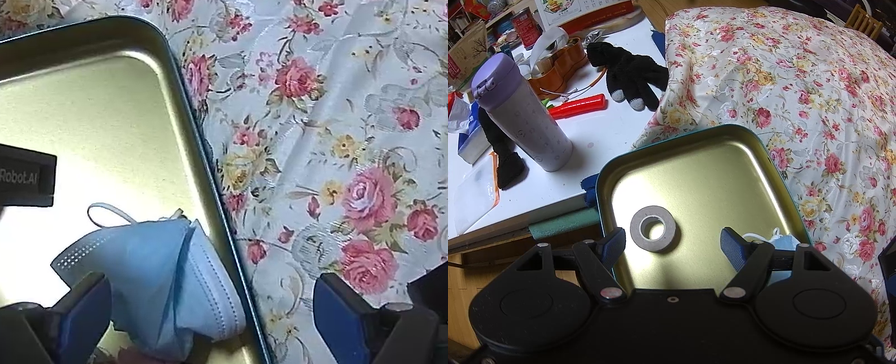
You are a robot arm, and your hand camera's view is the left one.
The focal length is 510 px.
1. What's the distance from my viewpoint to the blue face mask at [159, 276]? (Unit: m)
0.237
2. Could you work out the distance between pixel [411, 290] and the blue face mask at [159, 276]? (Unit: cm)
11.4
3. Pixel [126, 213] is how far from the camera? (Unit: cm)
29.0
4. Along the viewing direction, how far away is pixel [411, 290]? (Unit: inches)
8.1
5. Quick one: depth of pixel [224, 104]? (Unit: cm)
27.9
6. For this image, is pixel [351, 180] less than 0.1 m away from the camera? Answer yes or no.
No.
